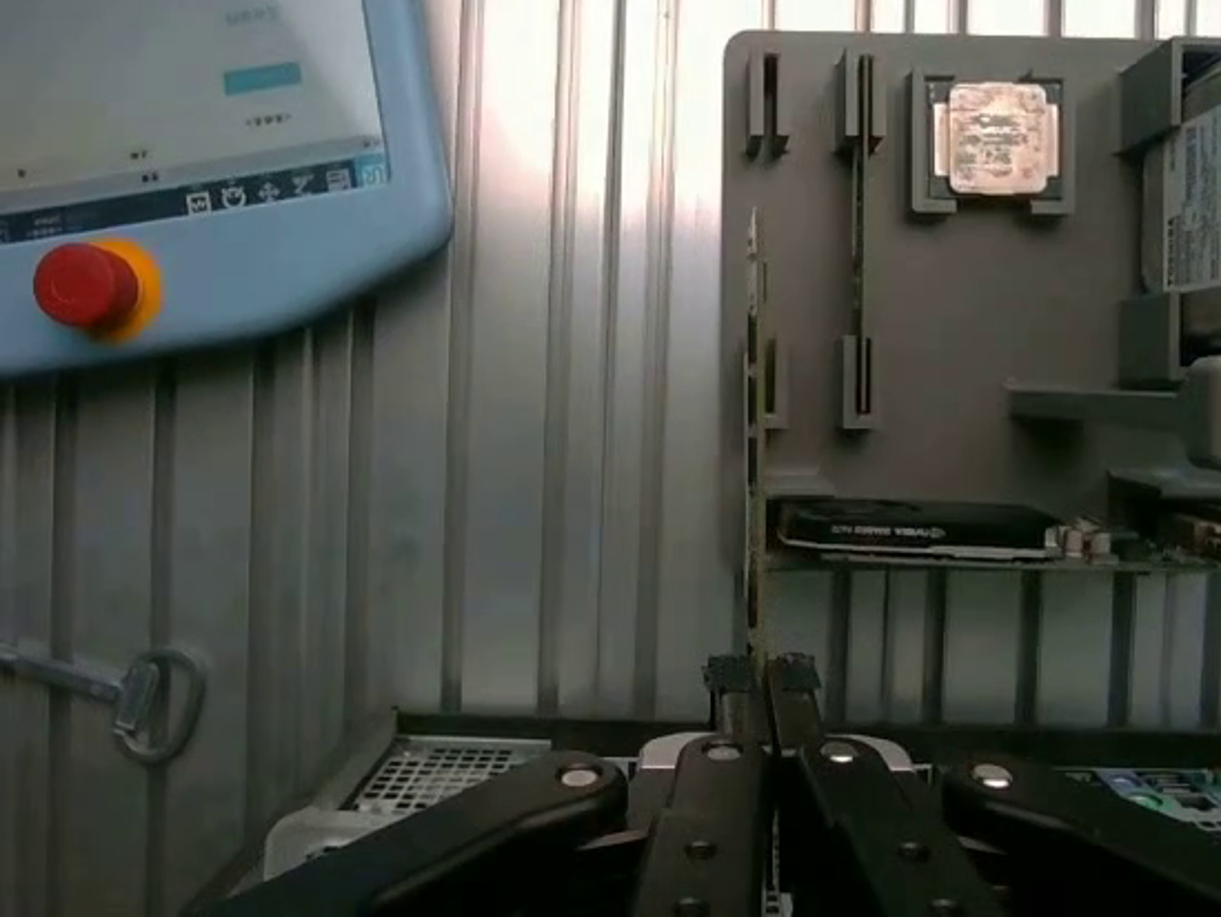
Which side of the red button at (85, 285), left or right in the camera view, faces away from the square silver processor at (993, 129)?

left

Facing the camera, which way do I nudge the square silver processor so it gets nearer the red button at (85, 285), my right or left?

right

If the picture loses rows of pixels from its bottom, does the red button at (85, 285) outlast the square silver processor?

no

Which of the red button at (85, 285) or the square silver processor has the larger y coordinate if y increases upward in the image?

the square silver processor

